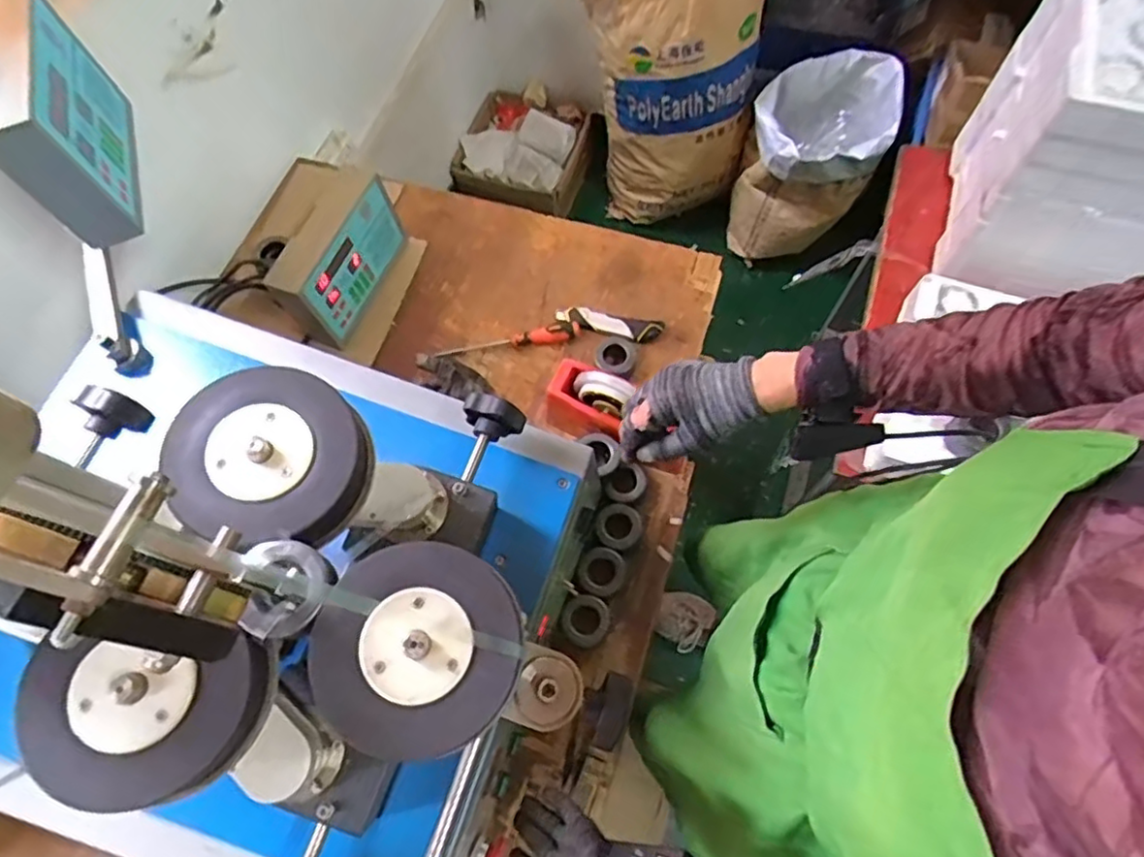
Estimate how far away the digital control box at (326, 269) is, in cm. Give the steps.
Opposite edges: (381, 182), (296, 317)
True span ≈ 23.9 cm
Span in the image = √((381 - 296)² + (317 - 182)²) = 160 px
Focal length ≈ 640 px
Depth = focal length × true span / span in the image = 640 × 23.9 / 160 = 95.6 cm
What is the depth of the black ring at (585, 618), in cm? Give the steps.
Opposite edges: (585, 594), (585, 649)
True span ≈ 6.7 cm
Span in the image = 649 - 594 = 55 px
Depth = focal length × true span / span in the image = 640 × 6.7 / 55 = 78.0 cm
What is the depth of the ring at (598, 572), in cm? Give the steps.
Opposite edges: (601, 546), (601, 598)
True span ≈ 6.6 cm
Span in the image = 598 - 546 = 52 px
Depth = focal length × true span / span in the image = 640 × 6.6 / 52 = 81.2 cm
